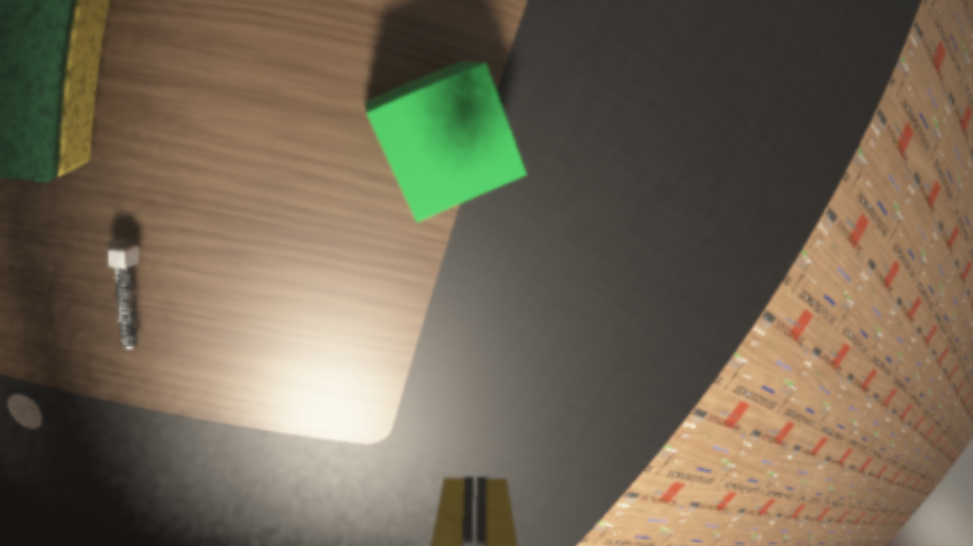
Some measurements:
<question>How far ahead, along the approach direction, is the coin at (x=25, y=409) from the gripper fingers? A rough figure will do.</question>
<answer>5 cm</answer>
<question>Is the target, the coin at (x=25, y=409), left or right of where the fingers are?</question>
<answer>left</answer>
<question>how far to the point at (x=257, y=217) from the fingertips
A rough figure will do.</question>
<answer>13 cm</answer>
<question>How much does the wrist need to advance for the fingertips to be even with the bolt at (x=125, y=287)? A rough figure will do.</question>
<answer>7 cm</answer>
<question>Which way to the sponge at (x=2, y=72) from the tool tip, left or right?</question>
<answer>left</answer>
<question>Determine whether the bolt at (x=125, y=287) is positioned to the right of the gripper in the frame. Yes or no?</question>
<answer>no</answer>
